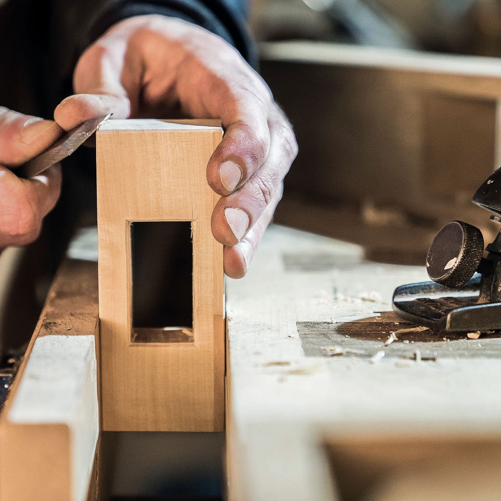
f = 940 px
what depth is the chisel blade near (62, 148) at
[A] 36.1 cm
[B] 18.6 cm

A

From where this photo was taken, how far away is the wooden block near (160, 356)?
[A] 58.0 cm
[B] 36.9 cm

B

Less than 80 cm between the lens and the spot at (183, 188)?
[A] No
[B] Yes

B

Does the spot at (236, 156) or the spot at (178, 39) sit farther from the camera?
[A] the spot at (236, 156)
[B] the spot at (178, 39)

B

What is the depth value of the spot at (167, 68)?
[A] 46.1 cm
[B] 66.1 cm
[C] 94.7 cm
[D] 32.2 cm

A

